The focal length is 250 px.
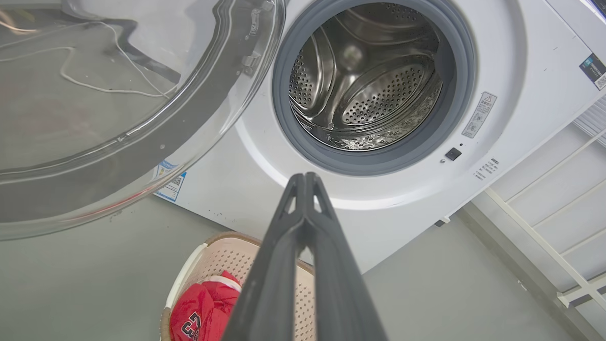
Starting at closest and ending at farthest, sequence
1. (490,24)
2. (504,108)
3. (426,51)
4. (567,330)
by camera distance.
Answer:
(490,24), (504,108), (426,51), (567,330)

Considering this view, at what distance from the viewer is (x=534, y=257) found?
63.15 inches

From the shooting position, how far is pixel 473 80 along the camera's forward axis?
1.299 ft

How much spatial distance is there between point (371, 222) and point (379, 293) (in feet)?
1.165

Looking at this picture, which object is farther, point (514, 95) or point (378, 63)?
point (378, 63)

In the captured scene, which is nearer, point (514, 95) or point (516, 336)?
point (514, 95)

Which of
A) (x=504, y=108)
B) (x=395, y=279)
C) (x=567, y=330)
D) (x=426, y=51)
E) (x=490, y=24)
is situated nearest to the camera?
(x=490, y=24)

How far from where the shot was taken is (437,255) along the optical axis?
1137 millimetres

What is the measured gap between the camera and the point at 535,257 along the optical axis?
5.251ft

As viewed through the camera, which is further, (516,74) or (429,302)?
(429,302)

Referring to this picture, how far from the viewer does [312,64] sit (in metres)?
0.763

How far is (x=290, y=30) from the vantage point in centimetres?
38.3

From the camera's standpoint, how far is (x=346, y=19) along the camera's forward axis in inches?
26.30

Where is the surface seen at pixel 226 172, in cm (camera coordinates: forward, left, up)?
(54.1, 16.5, -0.5)

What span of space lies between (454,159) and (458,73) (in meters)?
0.171

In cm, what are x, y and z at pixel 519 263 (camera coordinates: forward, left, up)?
(161.4, -145.4, -62.8)

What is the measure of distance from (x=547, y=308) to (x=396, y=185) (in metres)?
1.674

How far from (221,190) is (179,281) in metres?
0.233

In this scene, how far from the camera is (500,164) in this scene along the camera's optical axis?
18.12 inches

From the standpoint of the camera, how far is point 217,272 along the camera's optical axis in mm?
550

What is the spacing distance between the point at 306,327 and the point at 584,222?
1.924m

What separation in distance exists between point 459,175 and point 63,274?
76.2 centimetres

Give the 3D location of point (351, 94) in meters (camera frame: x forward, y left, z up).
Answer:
(0.824, -0.159, 0.251)
